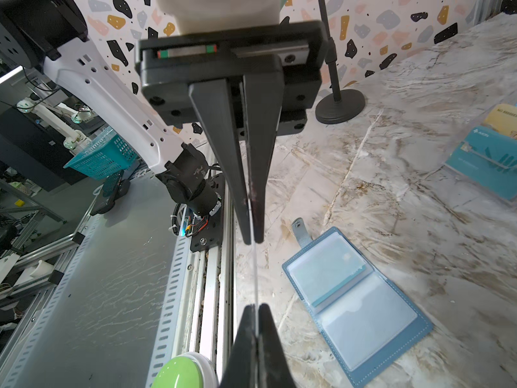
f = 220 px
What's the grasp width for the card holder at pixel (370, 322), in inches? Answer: It measures about 4.0 inches.
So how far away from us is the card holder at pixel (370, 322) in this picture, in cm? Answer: Roughly 24.8 centimetres from the viewpoint.
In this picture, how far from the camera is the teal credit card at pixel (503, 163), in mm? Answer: Depth: 270 millimetres.
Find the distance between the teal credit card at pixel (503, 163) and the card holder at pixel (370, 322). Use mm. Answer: Around 249 millimetres, point to point.
